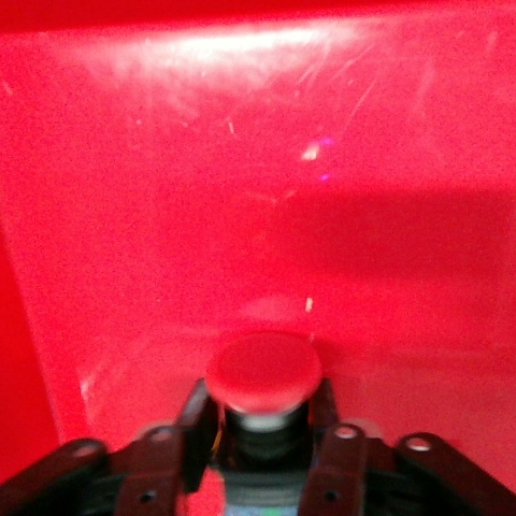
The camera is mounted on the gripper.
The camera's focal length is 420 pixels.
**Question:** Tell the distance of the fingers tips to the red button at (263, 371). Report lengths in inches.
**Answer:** 1.6 in

